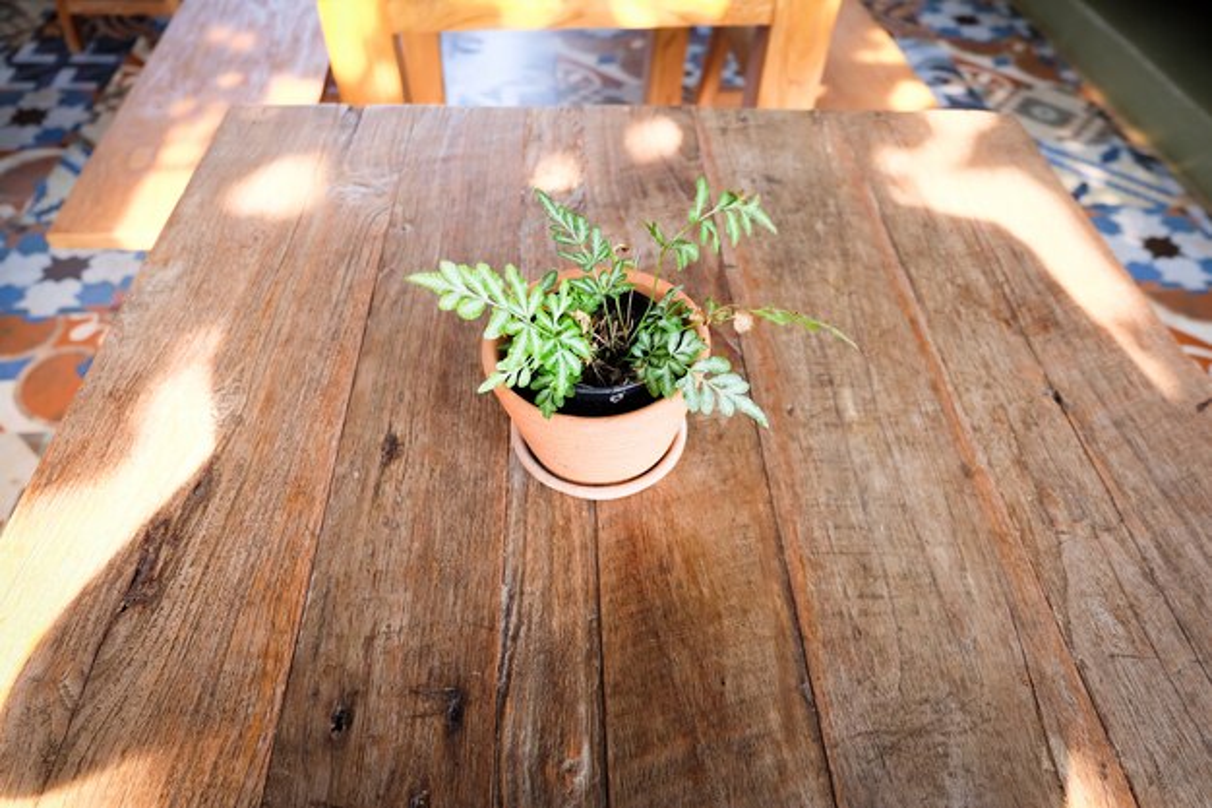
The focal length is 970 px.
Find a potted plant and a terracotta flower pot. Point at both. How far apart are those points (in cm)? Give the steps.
Potted plant: at (610, 345), depth ~ 65.6 cm
Terracotta flower pot: at (597, 433), depth ~ 63.1 cm
Gap across the image ~ 5.9 cm
Depth gap = 65.6 - 63.1 = 2.5 cm
Distance = sqrt(gap across the image**2 + depth gap**2) = sqrt(5.9**2 + 2.5**2) = 6.4 cm
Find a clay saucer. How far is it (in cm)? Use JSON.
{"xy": [599, 489], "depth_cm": 68.9}
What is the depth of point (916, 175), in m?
0.96
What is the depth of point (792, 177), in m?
0.95
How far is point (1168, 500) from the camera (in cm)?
70.0
